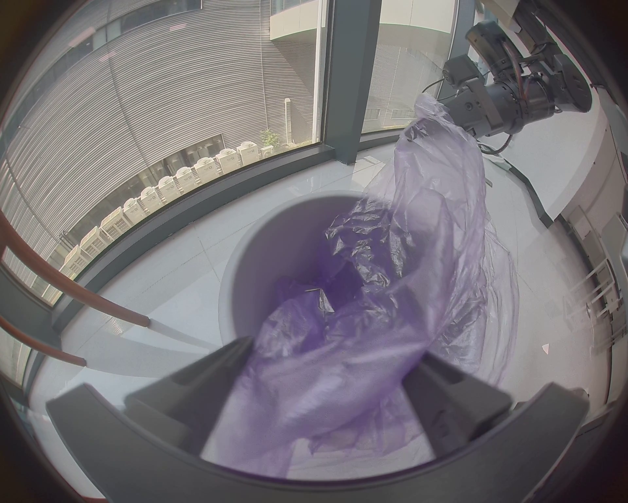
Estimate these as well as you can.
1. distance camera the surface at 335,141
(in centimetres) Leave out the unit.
63.4
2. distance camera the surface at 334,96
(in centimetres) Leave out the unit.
50.0
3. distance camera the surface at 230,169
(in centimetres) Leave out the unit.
53.7
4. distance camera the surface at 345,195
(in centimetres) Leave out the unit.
18.9
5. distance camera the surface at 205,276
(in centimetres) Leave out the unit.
36.4
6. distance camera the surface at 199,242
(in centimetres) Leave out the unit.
41.9
